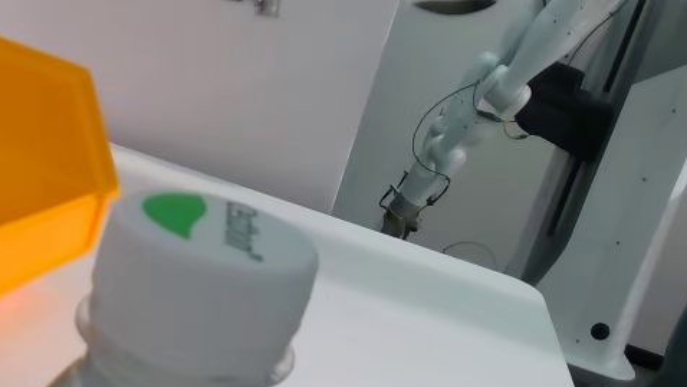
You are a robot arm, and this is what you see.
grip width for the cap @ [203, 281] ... 30 mm.
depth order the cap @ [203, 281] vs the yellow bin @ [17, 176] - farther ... The yellow bin.
